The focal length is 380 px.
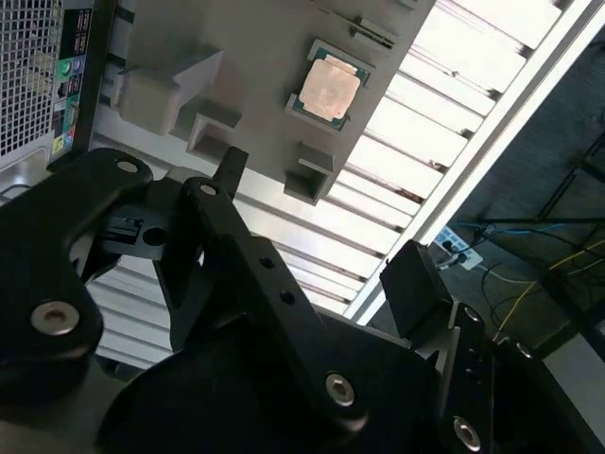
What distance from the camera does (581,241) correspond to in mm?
1348

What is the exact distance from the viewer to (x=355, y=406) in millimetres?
61

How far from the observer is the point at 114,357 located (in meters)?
0.54

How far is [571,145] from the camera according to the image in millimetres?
1181

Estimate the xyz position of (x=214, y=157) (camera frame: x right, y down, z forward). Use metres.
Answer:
(-0.077, -0.060, 0.331)

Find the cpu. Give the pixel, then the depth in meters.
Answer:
(331, 91), 0.317 meters

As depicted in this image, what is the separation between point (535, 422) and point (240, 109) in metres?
0.32

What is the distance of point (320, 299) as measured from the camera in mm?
469

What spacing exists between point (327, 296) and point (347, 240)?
8.6 cm

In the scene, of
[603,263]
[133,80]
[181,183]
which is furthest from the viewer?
[603,263]

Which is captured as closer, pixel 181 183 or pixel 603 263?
pixel 181 183

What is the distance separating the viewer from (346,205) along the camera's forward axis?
0.40 metres

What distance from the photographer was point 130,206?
0.09m

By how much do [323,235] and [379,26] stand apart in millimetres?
213

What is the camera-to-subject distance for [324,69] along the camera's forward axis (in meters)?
0.31

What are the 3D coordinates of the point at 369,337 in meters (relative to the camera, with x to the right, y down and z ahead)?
(0.017, 0.028, 0.092)

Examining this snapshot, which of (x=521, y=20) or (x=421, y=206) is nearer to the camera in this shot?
(x=521, y=20)

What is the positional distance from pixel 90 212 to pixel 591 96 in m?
1.42
